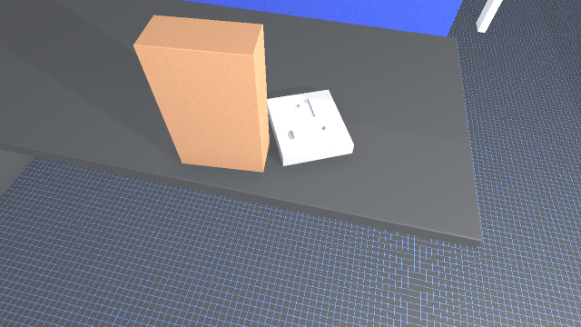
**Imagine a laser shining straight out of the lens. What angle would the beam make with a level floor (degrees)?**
54

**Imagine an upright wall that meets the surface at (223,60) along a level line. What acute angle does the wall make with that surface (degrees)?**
0

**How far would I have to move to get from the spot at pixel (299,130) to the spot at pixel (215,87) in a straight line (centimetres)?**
20.9

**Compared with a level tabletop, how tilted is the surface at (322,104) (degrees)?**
0

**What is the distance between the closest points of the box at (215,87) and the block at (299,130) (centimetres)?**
1.3

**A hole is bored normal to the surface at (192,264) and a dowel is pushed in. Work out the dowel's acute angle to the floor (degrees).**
90

